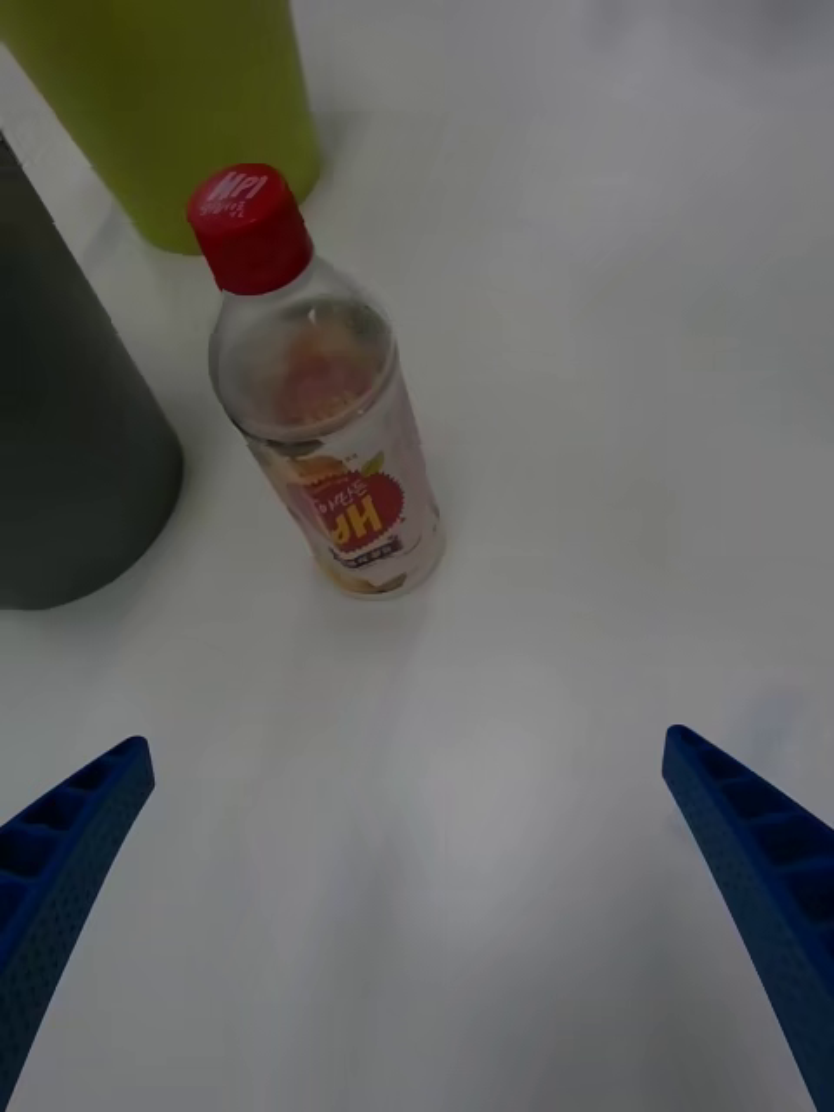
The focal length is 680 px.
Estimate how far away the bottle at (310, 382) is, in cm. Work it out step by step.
Real size ≈ 6.3 cm
Edge pixels: (239, 426), (392, 333)
Apparent size = sqrt((392 - 239)^2 + (426 - 333)^2) = 179 px
Distance = focal length * real size / apparent size = 680 * 6.3 / 179 = 23.9 cm
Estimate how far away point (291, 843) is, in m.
0.311
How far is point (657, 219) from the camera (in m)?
0.444
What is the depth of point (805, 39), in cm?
50.0
